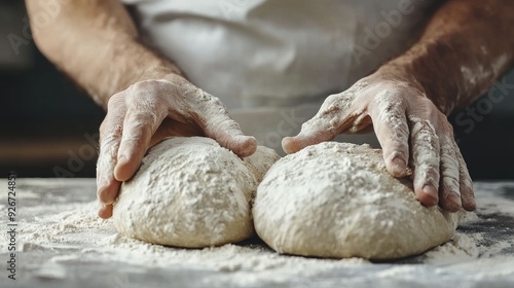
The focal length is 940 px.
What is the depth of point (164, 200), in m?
0.951
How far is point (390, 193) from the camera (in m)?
0.935
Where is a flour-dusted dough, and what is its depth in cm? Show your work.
Position in the image: (343, 206)
Endpoints: (257, 191), (456, 224)
Size in the image = √((456 − 257)² + (224 − 191)²) = 202 px
Actual size ≈ 20.0 cm
Depth = focal length × actual size ÷ size in the image = 940 × 20.0 ÷ 202 = 93.1 cm
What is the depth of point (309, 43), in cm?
133.5
